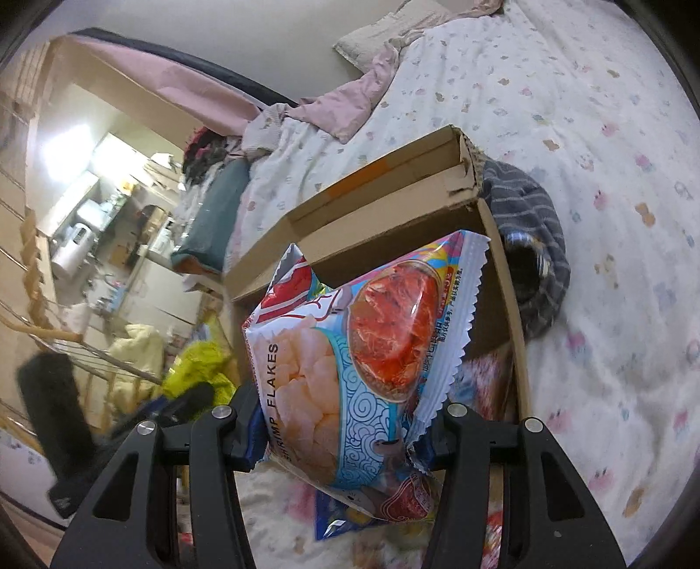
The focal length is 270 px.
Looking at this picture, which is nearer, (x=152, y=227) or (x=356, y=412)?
(x=356, y=412)

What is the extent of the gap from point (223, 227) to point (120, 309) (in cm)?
213.8

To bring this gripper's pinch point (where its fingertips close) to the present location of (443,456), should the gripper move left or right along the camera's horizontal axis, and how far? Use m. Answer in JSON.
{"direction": "right", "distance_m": 0.029}

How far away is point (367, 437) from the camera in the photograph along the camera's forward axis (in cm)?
7.0

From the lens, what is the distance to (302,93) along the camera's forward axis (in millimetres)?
1204

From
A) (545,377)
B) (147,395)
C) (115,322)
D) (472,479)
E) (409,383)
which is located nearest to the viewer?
(472,479)

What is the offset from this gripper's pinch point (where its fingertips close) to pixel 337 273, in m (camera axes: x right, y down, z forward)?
(-0.002, -0.052, 0.105)

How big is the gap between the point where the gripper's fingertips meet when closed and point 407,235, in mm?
102

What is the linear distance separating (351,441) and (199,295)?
296.8 centimetres

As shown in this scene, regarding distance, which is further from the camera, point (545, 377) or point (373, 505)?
point (545, 377)

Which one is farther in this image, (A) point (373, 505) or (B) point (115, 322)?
(B) point (115, 322)

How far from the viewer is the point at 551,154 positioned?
21.9 cm

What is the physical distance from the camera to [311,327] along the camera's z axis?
0.08m

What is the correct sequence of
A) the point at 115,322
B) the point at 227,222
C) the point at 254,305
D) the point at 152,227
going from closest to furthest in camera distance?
the point at 254,305 → the point at 227,222 → the point at 115,322 → the point at 152,227

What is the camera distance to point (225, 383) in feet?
0.59

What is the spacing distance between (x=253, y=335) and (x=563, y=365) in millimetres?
235

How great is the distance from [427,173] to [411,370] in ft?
0.98

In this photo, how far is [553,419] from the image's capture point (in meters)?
0.15

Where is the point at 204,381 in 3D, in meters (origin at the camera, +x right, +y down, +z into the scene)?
(-0.100, 0.066, 0.174)

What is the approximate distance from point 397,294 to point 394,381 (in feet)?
0.08

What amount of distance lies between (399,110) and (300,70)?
1064 mm

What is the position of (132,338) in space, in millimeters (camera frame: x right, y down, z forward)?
(-1752, 399, 1767)

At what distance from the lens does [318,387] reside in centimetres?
7.5

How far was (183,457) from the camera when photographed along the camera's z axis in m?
0.06

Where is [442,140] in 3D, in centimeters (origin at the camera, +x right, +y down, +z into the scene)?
(12.3, -18.0, 26.8)

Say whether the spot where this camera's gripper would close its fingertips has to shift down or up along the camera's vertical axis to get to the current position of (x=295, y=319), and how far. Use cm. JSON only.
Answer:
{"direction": "up", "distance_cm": 2.8}

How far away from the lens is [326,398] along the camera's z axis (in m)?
0.07
